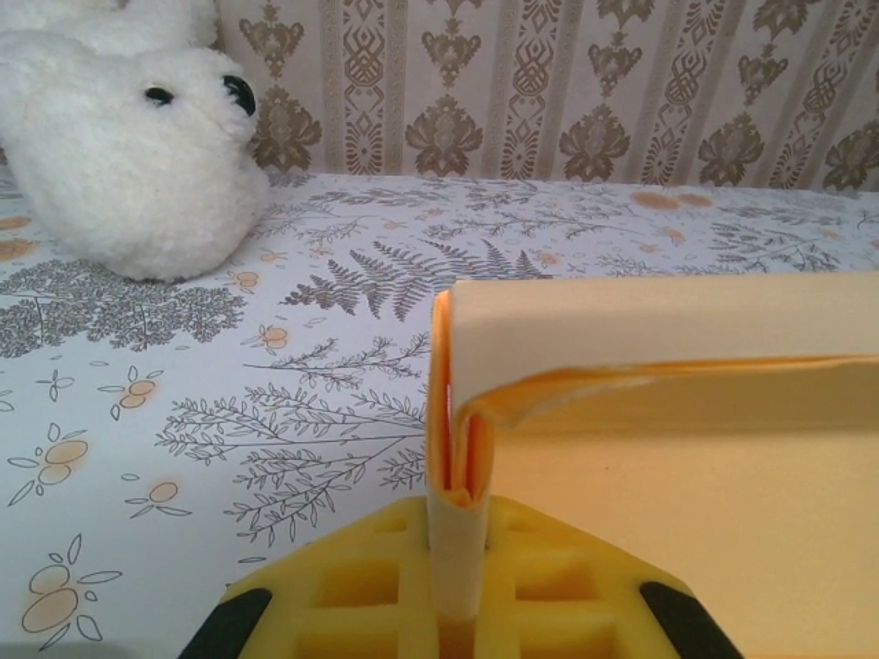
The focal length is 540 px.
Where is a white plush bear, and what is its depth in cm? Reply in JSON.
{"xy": [129, 158], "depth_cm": 23.9}
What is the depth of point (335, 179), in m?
0.435
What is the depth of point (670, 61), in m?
0.463
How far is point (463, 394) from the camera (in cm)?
6.2
